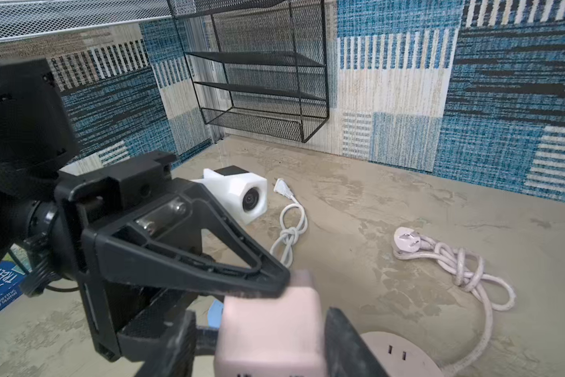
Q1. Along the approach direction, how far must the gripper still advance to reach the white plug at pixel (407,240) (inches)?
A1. That'd be 9.4 inches.

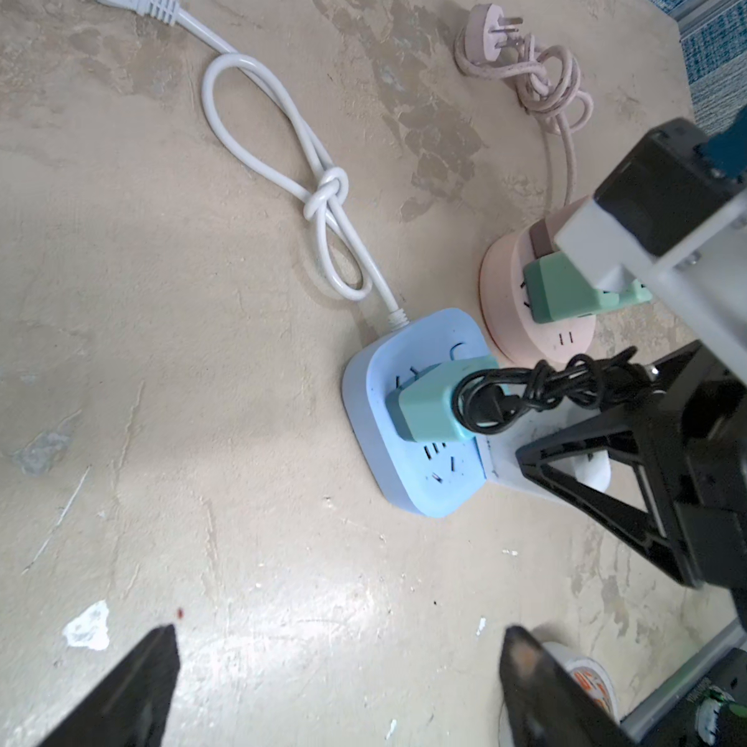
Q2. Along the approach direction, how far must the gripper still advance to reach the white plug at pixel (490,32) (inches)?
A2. That'd be 12.5 inches.

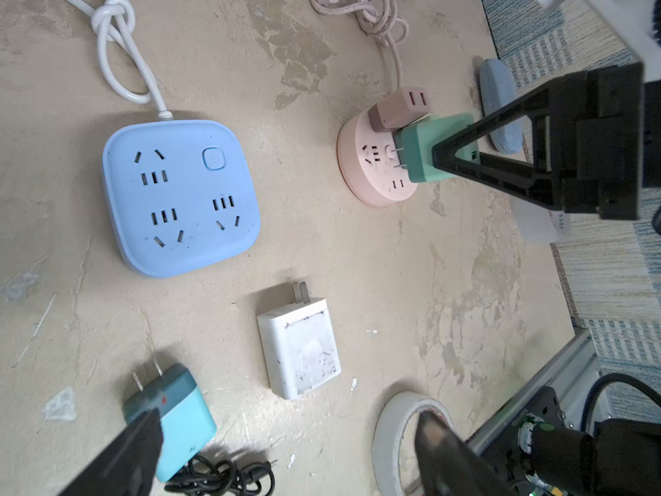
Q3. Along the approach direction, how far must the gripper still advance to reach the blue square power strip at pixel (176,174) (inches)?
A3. That'd be 5.6 inches.

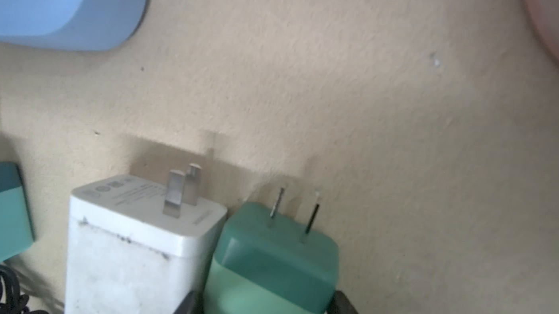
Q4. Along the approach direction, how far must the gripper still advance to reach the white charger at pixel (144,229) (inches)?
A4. That'd be 0.4 inches.

